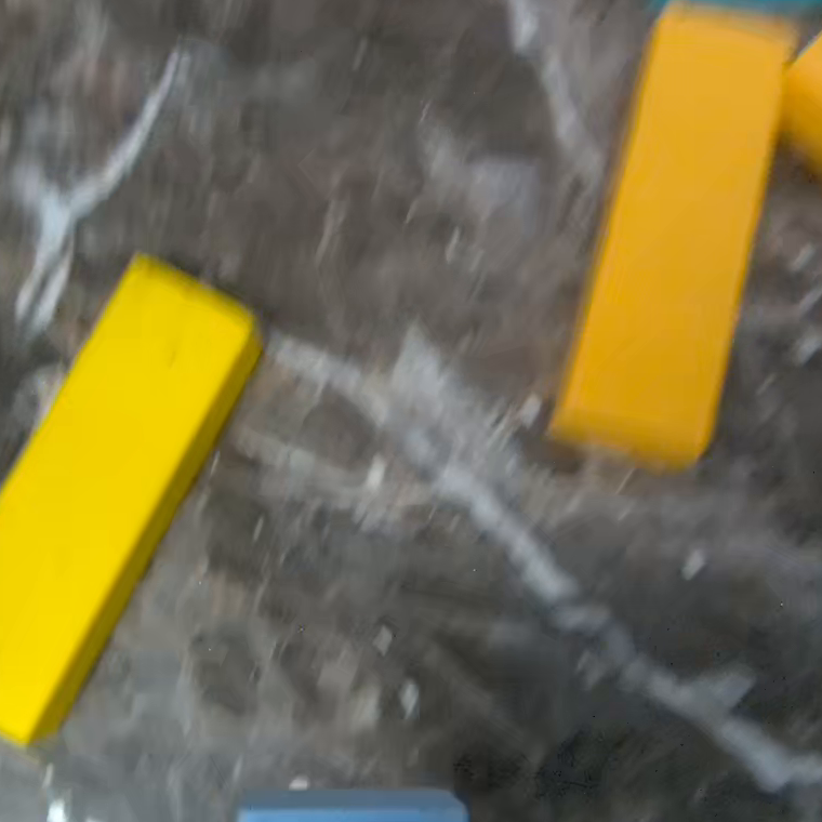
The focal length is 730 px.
### Estimate the physical length of the orange block at (706,117) from the picture. Answer in a sentence.
It's about 10 cm long.

### The orange block at (706,117): how wide? Tell me briefly.
About 3 cm, judging by the image.

